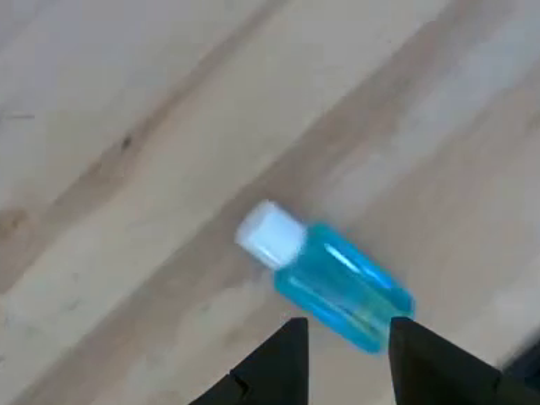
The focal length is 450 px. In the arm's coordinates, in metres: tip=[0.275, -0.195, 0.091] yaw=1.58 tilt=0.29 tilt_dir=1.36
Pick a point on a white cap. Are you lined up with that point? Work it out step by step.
White cap: at (269, 235)
Going straight down, the gripper lands at: (270, 217)
Error right in the picture ~ -0.002 m
Error up in the picture ~ -0.007 m
Picture right, in the arm's axes = (cos(yaw), sin(yaw)) = (cos(1.58), sin(1.58)) = (-0.009, 1.000)
Picture up, in the arm's axes = (-sin(yaw), cos(yaw)) = (-1.000, -0.009)
Move = error right * picture right + error up * picture up = -0.002 * (-0.009, 1.000) + (-0.007) * (-1.000, -0.009) = (0.007, -0.002) m
Goal = tip + move = (0.275, -0.195) + (0.007, -0.002) = (0.282, -0.197) m
Distance to move = sqrt(0.007**2 + (-0.002)**2) = 0.007 m
Lined up (within 0.02 m)? 0.007 < 0.02, so yes
